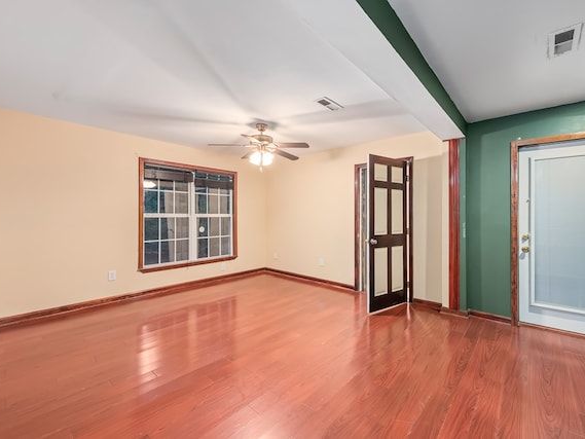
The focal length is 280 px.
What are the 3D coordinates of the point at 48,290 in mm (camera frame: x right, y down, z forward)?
(-3086, 898, 3551)

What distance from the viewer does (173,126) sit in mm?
3760

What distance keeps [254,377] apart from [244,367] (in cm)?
19

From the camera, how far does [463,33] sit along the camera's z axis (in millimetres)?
1811

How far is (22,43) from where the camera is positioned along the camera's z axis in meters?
2.00

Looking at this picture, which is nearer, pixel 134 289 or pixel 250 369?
pixel 250 369

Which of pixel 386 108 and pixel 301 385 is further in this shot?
pixel 386 108

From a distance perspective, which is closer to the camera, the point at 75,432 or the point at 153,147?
the point at 75,432

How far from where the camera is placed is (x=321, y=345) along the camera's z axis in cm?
273

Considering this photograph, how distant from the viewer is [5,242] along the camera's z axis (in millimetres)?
3274

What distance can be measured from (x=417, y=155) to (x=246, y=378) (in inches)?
140

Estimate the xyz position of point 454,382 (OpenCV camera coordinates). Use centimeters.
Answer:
(125, 126, 210)

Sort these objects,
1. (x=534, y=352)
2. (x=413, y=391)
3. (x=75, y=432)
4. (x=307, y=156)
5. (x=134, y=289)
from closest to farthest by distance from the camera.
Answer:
(x=75, y=432) → (x=413, y=391) → (x=534, y=352) → (x=134, y=289) → (x=307, y=156)

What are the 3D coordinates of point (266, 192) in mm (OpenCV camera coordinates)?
(-574, -600, 6202)

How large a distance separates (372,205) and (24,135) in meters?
4.35

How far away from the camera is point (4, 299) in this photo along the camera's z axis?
3.26 metres

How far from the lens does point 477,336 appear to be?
289 cm

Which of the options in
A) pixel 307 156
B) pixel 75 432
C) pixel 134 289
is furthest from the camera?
pixel 307 156

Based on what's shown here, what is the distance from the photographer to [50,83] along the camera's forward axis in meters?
2.60

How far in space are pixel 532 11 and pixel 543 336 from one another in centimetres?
304

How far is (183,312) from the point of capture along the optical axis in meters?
3.71

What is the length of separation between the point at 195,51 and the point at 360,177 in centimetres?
329

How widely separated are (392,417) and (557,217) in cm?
287
